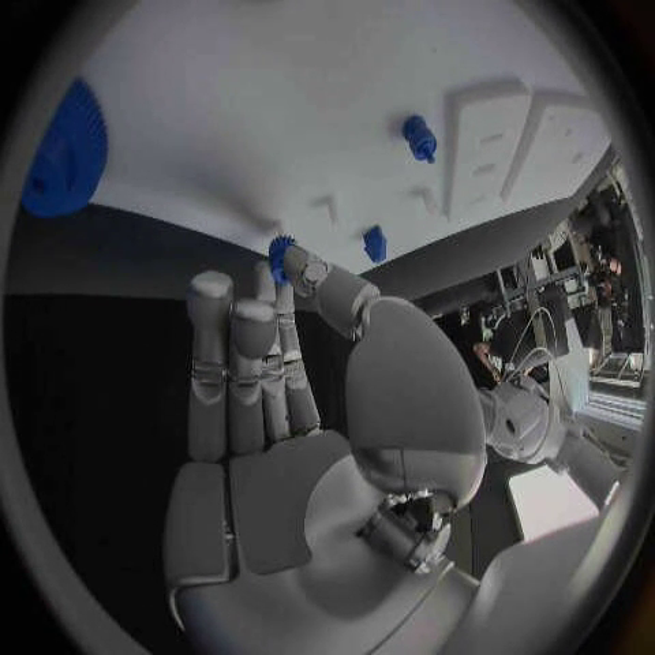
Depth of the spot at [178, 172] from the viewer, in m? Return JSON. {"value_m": 0.063}
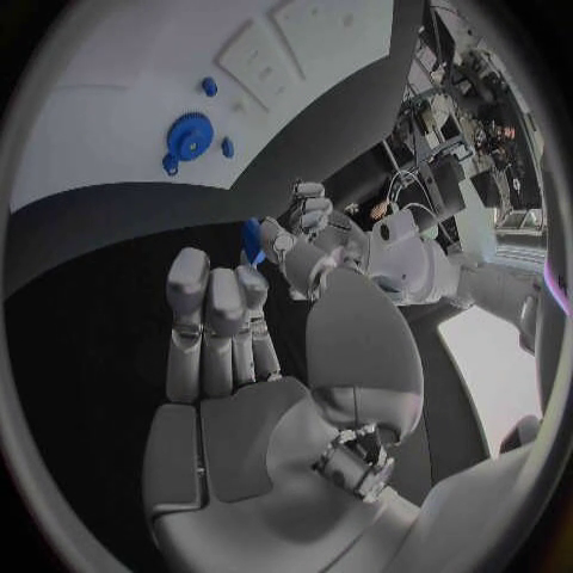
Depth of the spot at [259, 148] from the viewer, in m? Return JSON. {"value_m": 0.259}
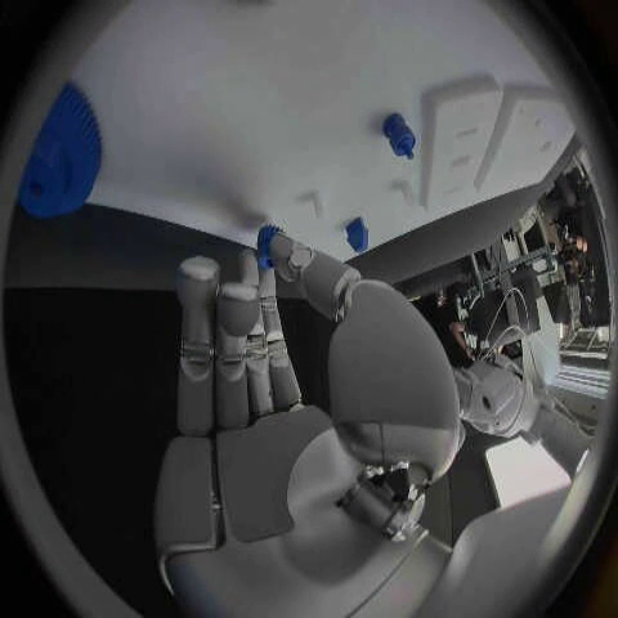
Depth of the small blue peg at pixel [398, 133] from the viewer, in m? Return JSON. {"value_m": 0.063}
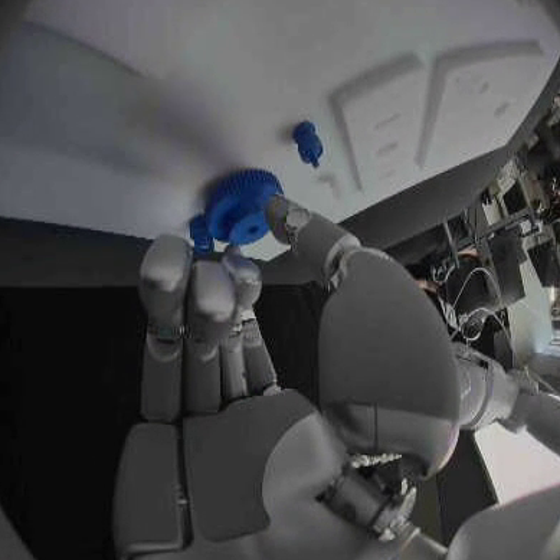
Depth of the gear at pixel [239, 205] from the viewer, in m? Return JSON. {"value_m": 0.122}
